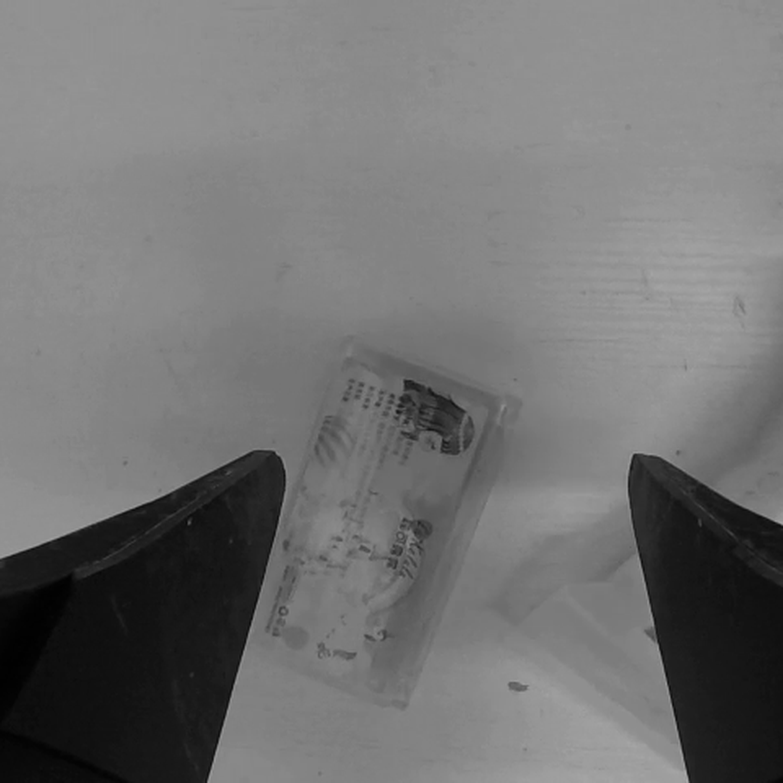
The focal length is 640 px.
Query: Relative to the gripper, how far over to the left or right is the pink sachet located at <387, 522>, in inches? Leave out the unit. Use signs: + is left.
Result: 0.9
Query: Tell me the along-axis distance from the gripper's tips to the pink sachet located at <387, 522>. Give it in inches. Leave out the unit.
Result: 0.8
